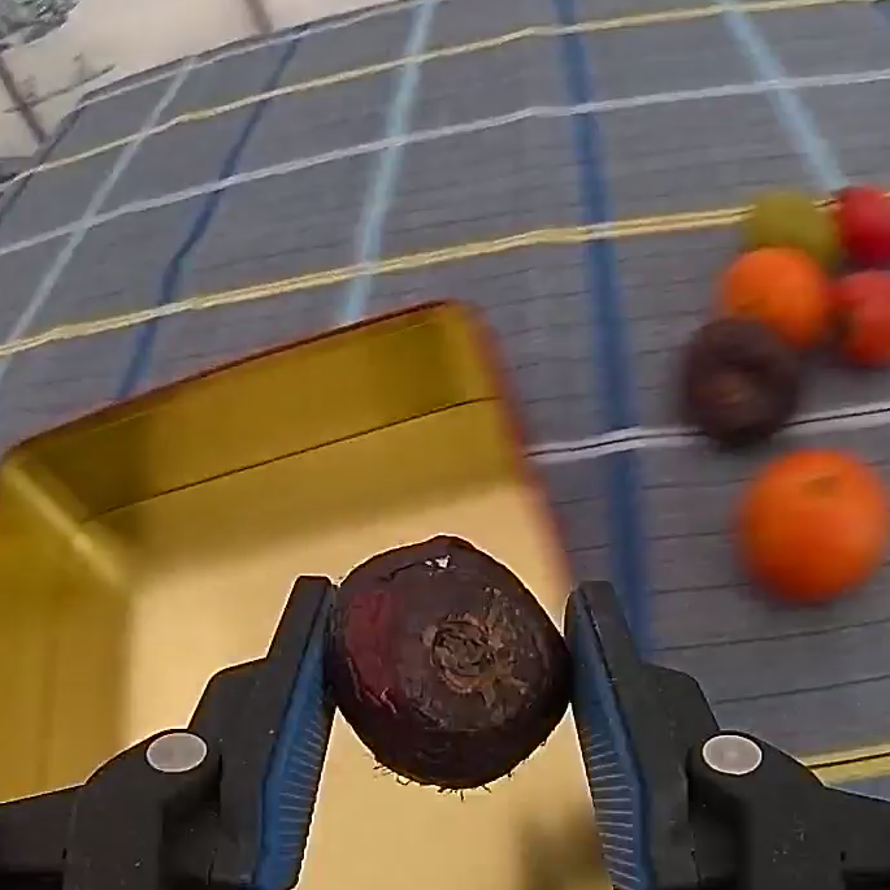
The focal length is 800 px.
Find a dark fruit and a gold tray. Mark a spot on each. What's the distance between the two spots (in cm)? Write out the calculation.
Dark fruit: at (451, 664), depth ≈ 10.1 cm
Gold tray: at (237, 411), depth ≈ 25.9 cm
Difference in the image plane ≈ 7.6 cm
Depth difference = 25.9 − 10.1 = 15.8 cm
Distance = √(difference in the image plane² + depth difference²) = √(7.6² + 15.8²) = 17.5 cm
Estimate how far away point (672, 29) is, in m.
0.44
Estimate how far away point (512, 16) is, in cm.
50.4
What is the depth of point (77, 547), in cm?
27.0
